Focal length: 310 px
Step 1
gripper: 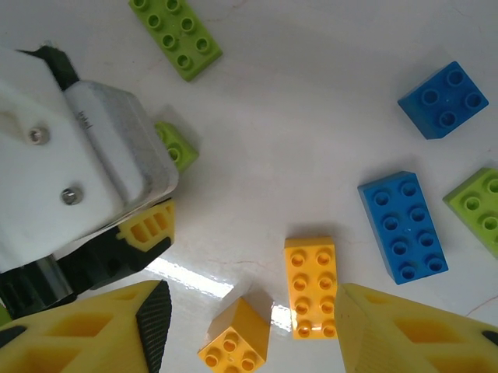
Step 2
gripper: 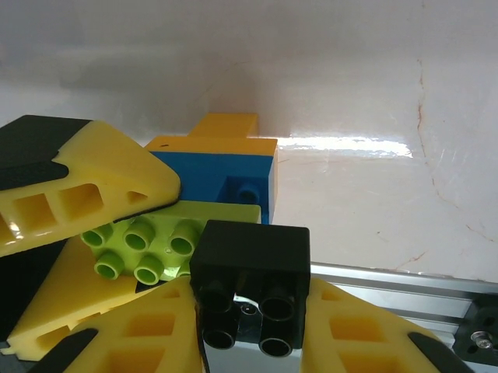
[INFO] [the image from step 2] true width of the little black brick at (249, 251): 1.2 inches
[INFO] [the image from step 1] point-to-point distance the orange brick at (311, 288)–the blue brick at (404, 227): 2.7 inches
